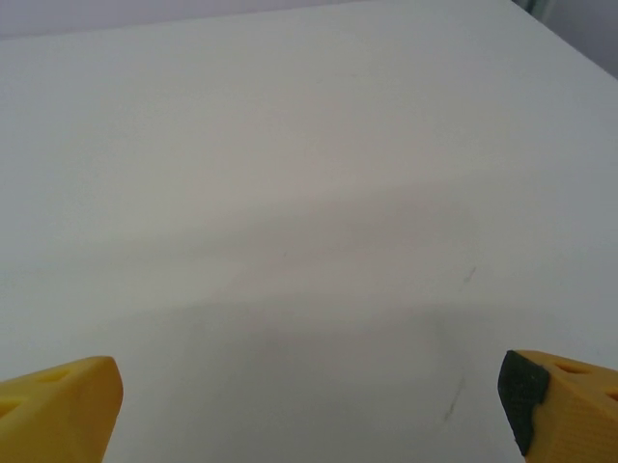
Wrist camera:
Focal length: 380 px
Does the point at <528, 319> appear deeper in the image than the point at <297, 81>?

nope

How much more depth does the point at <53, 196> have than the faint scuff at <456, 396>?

7.8cm

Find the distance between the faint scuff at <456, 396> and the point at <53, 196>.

24.0cm

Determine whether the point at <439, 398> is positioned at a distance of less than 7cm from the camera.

nope

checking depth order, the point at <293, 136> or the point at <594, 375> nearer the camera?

the point at <594, 375>

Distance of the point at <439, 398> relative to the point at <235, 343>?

8.6cm

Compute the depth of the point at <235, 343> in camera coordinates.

16.2cm

